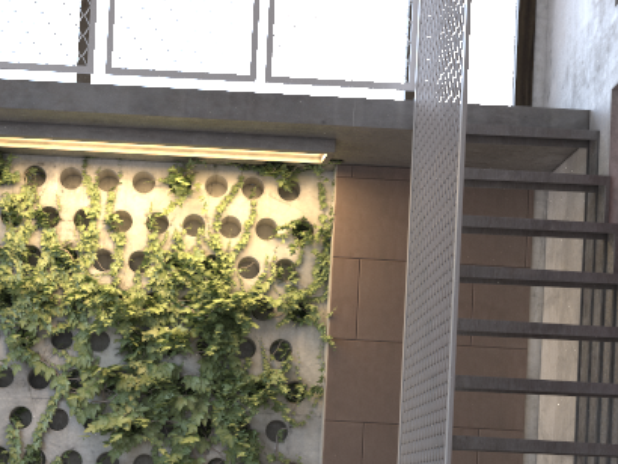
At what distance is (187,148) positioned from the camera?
8100 mm

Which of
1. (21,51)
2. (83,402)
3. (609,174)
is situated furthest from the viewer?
(21,51)

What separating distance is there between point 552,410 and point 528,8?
2.62m

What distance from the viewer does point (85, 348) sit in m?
8.09

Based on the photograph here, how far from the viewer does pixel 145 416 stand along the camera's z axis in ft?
26.4

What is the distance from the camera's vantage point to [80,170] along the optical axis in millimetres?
8385

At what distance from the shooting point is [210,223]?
8.39 metres

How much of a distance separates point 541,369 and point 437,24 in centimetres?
237

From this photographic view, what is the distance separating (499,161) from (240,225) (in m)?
1.63

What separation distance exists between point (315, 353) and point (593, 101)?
7.16 ft

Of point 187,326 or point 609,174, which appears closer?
point 609,174

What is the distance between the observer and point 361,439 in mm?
8021

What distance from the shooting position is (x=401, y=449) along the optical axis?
705 centimetres

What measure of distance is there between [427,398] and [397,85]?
2.00 meters

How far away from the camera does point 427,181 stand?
693 cm

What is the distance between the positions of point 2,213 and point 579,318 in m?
3.57

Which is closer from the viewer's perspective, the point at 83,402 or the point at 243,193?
the point at 83,402

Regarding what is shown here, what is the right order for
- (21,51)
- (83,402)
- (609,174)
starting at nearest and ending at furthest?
(609,174)
(83,402)
(21,51)

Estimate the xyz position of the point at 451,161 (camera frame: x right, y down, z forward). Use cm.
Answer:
(65, -31, 629)

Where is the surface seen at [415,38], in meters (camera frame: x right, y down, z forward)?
(0.58, -1.05, 7.68)

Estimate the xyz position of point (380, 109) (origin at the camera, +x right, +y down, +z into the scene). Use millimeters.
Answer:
(386, -662, 7594)

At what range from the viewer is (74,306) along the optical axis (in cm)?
825
